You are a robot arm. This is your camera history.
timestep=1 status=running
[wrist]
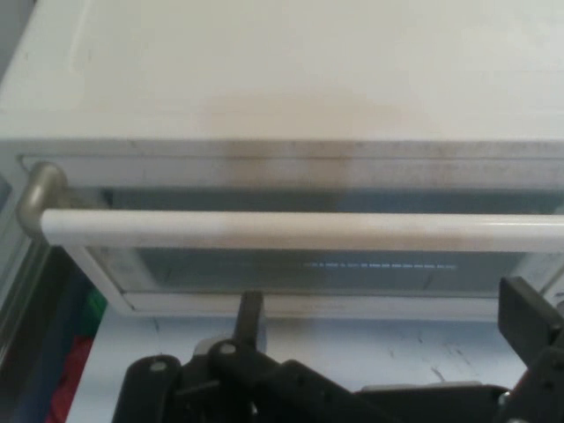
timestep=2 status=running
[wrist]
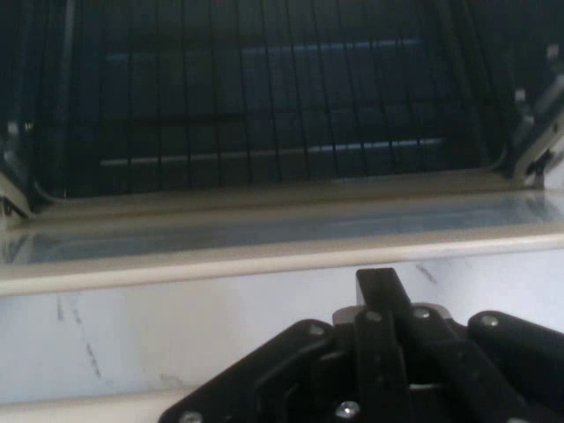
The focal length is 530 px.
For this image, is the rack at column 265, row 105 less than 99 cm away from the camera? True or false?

True.

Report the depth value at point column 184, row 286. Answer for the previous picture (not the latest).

54.2 cm.

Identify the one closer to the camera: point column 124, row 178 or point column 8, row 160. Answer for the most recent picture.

Point column 8, row 160.

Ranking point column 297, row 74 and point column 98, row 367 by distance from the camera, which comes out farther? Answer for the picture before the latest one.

Point column 98, row 367.

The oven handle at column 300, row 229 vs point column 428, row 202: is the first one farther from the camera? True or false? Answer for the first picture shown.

False.

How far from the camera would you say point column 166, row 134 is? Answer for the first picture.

32.1 cm.

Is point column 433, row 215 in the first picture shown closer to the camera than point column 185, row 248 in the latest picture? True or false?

True.

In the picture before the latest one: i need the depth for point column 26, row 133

32.4 cm.

